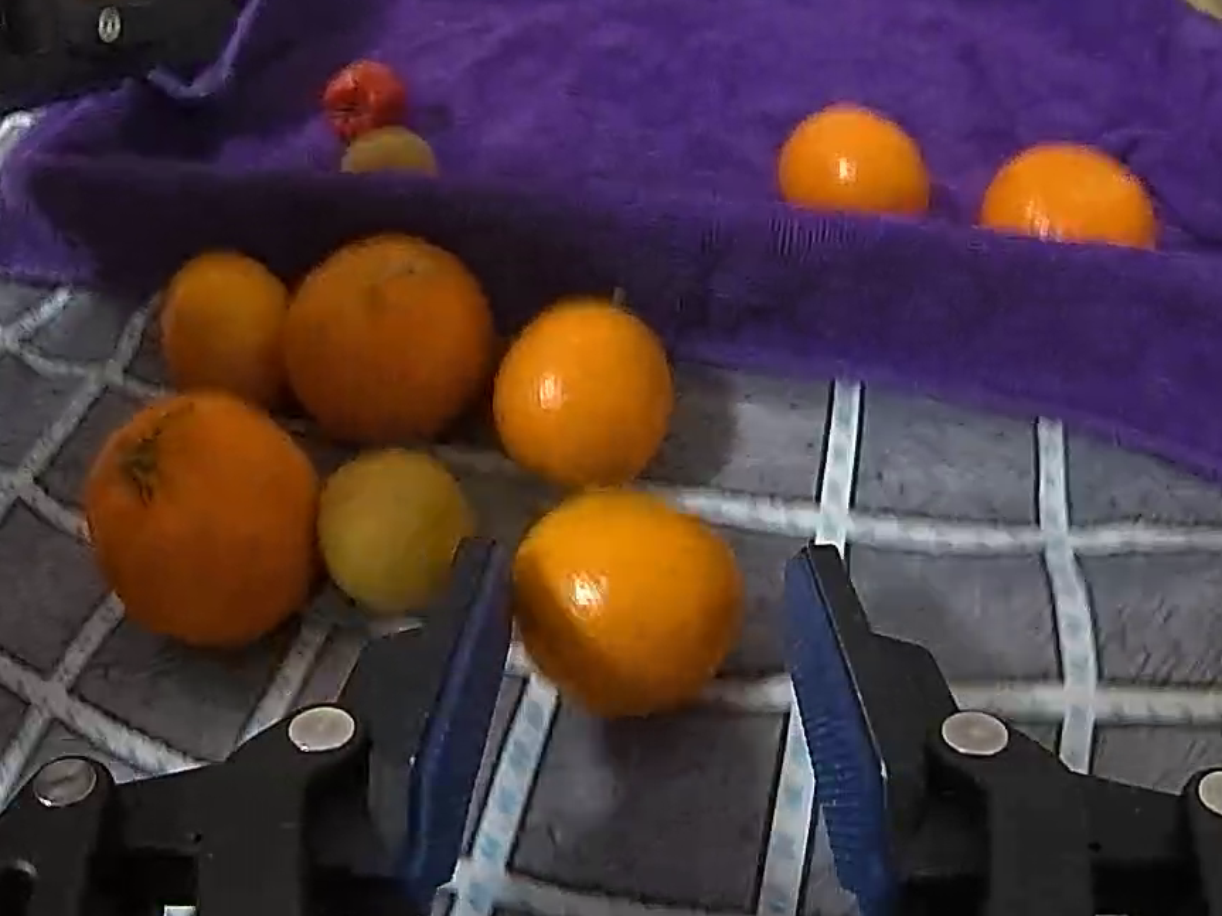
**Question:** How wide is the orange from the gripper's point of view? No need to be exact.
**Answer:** roughly 3 cm

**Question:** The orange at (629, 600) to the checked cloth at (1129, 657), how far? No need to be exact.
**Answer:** roughly 8 cm

